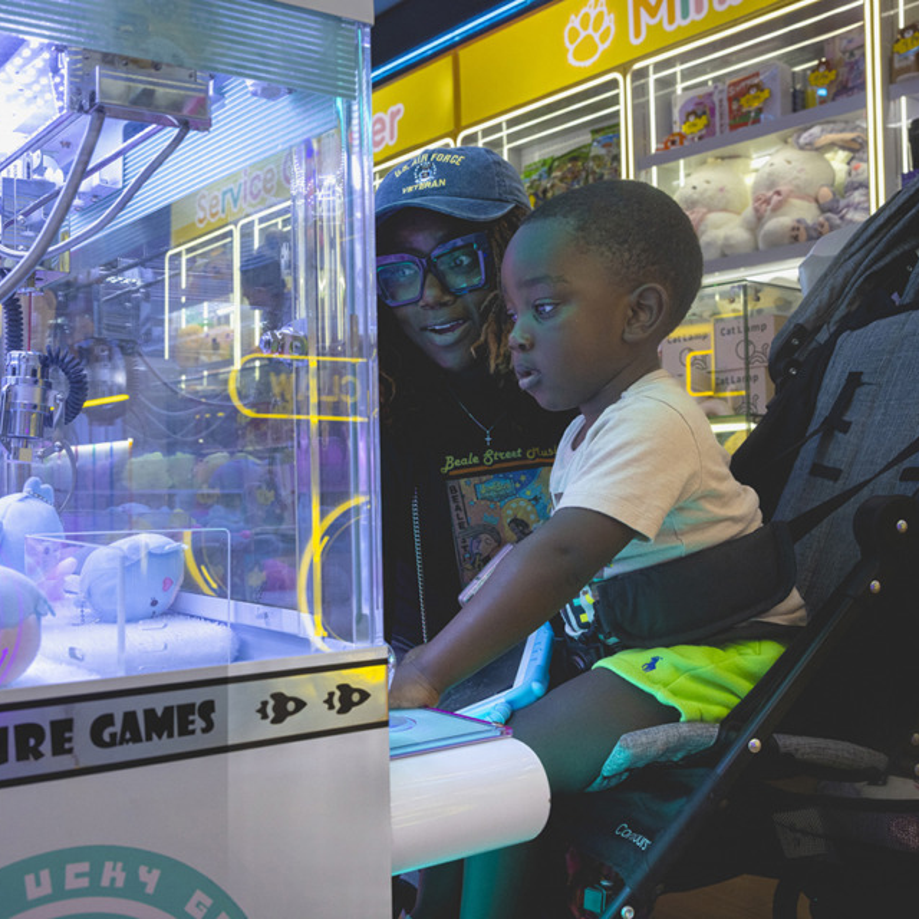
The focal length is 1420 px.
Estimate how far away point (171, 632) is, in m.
1.193
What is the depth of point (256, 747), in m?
1.184
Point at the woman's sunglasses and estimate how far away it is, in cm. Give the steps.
Location: (441, 263)
Opposite edges: (376, 286), (490, 254)
Size in the image = sqrt((490 - 376)^2 + (286 - 254)^2) = 118 px
True size: about 16.1 cm
Distance from the camera = focal length * true size / size in the image = 1420 * 16.1 / 118 = 193.7 cm
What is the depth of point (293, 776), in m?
1.199
